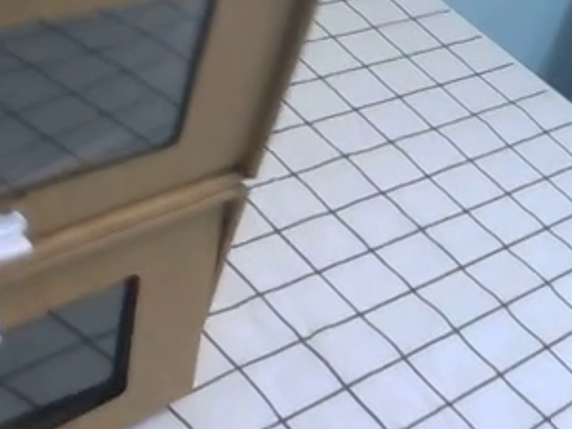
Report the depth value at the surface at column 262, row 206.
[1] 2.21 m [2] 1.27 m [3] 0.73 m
3
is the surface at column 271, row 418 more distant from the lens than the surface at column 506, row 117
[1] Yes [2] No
2
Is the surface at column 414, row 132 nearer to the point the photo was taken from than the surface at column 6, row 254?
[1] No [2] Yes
1
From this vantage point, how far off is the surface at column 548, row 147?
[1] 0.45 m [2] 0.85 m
2
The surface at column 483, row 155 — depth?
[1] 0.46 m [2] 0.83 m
2
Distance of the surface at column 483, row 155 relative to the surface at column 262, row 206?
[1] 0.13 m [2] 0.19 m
2
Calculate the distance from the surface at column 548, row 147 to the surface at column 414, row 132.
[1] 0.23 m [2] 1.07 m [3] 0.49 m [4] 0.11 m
4
